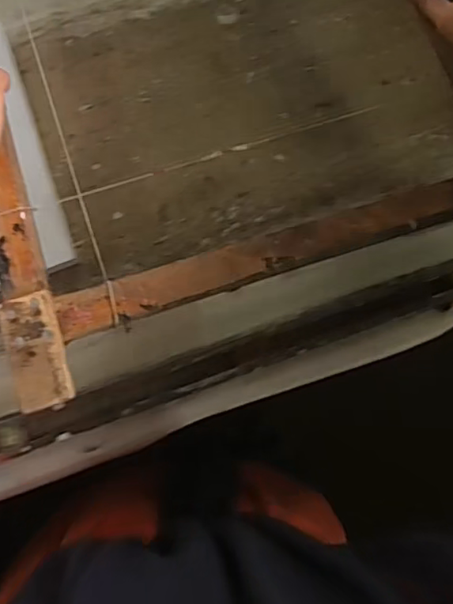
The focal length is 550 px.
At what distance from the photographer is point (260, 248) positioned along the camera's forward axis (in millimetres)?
370

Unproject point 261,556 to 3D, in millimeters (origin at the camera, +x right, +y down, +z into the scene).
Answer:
(14, 120, 301)

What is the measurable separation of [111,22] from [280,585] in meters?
0.51

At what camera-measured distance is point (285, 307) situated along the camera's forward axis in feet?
1.63

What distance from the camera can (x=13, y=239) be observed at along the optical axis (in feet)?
1.14

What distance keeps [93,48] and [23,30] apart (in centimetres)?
7.7

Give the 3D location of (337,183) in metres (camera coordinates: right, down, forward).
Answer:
(0.102, -0.117, 0.519)

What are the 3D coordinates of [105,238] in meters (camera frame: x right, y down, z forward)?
(-0.111, -0.061, 0.484)

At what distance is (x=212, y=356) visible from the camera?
438 mm

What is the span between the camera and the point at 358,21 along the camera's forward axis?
0.56 metres

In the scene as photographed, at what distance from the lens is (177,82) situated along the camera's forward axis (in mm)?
523

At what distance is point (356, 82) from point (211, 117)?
15.5 centimetres

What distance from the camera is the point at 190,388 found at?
43.6 cm

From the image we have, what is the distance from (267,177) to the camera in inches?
20.36

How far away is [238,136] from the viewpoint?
20.24 inches

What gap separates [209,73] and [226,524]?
15.91 inches

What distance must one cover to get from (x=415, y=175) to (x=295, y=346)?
0.21 metres
